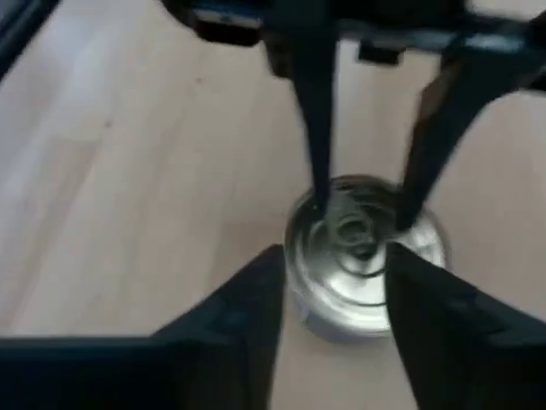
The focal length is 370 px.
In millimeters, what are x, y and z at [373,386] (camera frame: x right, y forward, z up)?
(54, 196, -98)

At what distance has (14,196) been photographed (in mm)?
244

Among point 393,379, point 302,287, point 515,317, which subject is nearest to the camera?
point 515,317

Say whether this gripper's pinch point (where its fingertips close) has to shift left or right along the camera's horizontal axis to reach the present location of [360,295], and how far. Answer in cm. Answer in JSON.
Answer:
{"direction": "right", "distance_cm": 2.2}

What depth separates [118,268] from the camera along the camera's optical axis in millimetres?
223

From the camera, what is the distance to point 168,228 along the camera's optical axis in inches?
9.34

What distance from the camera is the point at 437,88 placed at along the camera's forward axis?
152 millimetres

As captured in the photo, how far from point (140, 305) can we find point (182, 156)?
0.105 m

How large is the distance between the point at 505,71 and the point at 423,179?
5.0 centimetres

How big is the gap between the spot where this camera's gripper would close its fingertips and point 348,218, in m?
0.066

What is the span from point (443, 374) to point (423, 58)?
0.328 meters

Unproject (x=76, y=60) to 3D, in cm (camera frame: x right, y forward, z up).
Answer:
(-15.9, 30.8, 11.7)

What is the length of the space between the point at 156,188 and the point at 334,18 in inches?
6.36

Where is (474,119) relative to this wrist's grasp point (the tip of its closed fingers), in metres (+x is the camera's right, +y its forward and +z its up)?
(0.064, 0.034, 0.052)

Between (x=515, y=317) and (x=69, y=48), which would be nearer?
(x=515, y=317)

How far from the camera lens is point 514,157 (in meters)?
0.277

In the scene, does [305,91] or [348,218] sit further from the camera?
[348,218]

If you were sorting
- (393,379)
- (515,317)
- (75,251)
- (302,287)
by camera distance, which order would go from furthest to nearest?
(75,251), (393,379), (302,287), (515,317)

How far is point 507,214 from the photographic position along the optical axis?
0.825ft

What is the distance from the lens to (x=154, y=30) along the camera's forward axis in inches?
13.05

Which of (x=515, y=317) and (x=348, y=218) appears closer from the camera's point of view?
(x=515, y=317)

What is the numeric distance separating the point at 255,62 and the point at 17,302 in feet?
0.790

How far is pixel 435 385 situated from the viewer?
71 mm

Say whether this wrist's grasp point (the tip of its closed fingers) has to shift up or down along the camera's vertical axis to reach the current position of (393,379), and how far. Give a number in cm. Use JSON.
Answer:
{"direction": "down", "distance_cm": 7.7}

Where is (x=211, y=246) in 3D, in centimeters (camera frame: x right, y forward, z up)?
(-3.8, 23.2, -2.6)

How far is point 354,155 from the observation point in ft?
0.891
